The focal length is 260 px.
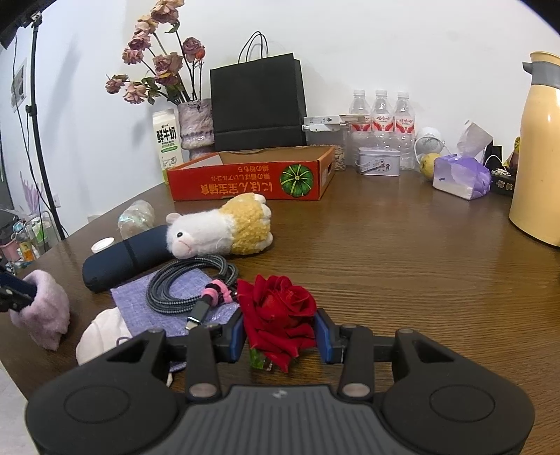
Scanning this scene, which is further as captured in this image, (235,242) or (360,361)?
(235,242)

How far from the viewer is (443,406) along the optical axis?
1.71 inches

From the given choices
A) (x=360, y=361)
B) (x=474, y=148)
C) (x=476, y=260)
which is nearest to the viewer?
(x=360, y=361)

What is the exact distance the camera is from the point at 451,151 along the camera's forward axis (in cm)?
61.4

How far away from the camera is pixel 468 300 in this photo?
193 millimetres

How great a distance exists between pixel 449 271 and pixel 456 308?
59mm

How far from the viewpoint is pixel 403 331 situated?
87 mm

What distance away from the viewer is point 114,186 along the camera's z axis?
102.2cm

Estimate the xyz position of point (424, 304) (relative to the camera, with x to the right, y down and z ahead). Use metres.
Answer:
(0.124, 0.045, 0.200)

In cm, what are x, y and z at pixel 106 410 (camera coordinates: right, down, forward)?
(-3.9, 3.5, 4.1)

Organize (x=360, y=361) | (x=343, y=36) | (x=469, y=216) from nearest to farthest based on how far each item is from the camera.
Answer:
(x=360, y=361)
(x=469, y=216)
(x=343, y=36)

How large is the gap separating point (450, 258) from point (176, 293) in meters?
0.299

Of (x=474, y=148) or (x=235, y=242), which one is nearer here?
(x=235, y=242)

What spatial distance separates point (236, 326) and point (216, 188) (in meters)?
0.427

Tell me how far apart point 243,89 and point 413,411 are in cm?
74.3

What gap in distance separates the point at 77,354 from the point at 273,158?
62.3 cm

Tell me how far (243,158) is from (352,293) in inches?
22.48

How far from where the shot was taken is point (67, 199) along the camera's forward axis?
1177 mm

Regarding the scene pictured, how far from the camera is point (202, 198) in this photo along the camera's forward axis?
1.694ft

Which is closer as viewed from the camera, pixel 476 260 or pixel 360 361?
pixel 360 361

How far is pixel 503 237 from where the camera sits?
0.929 ft

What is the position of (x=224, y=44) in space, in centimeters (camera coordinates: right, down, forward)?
(-18.4, -67.3, 62.8)

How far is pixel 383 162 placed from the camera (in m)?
0.583
